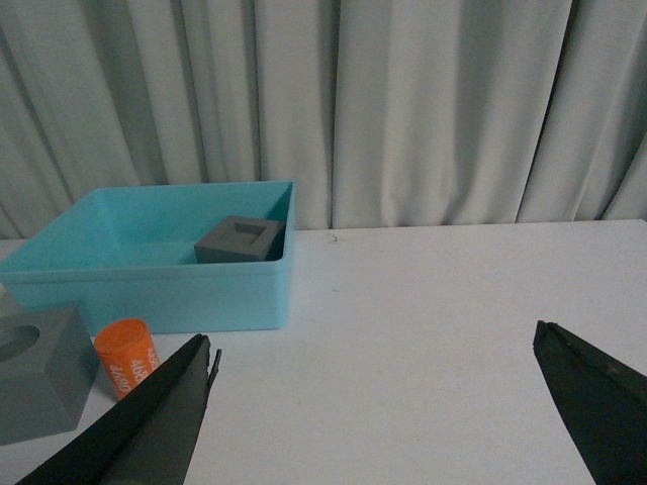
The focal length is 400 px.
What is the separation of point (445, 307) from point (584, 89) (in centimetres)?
36.6

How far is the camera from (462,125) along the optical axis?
0.614 meters

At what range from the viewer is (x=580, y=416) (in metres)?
0.085

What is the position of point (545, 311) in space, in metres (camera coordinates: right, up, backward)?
(0.280, -0.082, -0.506)

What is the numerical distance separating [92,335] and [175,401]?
1.570 feet

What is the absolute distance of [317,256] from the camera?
62.9cm

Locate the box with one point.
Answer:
[153, 293]

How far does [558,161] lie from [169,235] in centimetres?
63.6

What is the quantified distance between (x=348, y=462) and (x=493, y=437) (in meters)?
0.134

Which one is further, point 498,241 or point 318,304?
point 498,241

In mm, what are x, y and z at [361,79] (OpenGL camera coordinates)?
(51, 229, -547)

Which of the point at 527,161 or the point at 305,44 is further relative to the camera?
the point at 527,161

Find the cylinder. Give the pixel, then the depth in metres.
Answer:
(127, 354), 0.354 metres

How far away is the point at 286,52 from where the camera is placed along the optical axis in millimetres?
535

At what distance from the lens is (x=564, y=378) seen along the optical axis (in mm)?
89

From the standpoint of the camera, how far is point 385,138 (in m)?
0.596

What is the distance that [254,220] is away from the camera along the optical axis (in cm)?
55.1

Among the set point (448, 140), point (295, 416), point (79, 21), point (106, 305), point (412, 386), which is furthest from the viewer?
point (448, 140)

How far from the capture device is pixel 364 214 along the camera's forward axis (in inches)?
27.08
